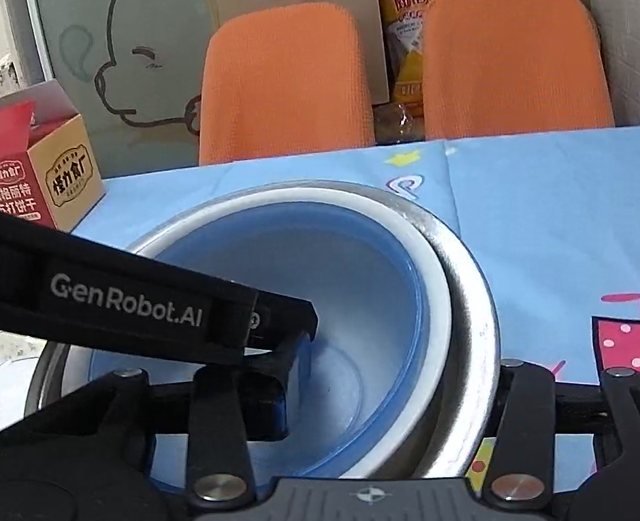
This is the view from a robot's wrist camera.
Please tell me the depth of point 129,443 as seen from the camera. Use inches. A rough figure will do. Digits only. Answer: 3
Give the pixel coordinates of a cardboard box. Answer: 13,167
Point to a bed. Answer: Bed not found
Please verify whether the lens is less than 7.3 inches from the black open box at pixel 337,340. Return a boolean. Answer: Not in view
